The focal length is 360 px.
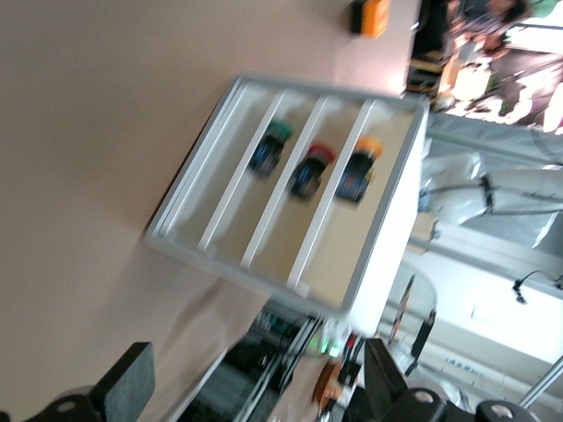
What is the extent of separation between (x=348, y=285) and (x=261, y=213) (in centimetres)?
16.0

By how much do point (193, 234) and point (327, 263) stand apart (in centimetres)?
19.3

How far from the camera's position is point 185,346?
2.181ft

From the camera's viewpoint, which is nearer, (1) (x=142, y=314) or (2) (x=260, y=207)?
(2) (x=260, y=207)

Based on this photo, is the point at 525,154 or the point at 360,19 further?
the point at 525,154

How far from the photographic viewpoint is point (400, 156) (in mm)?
411

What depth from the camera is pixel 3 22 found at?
0.282m

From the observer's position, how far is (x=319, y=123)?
19.18 inches

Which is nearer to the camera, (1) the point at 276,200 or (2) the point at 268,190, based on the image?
(1) the point at 276,200

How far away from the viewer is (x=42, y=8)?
0.302 m

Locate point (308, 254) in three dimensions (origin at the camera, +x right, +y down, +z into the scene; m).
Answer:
(0.030, 0.049, 0.401)

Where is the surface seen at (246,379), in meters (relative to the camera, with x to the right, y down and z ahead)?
(-0.144, 0.698, 1.472)

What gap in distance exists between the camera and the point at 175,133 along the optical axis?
477 millimetres

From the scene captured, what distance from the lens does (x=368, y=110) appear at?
445mm

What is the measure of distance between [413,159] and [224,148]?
263 millimetres

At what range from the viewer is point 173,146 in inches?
18.88

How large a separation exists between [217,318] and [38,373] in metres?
0.366

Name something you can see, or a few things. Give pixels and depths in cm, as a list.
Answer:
- orange-capped button [359, 168]: 42.7 cm
- drawer [341, 237]: 41.1 cm
- green-capped button [267, 145]: 48.7 cm
- red-capped [310, 168]: 46.8 cm
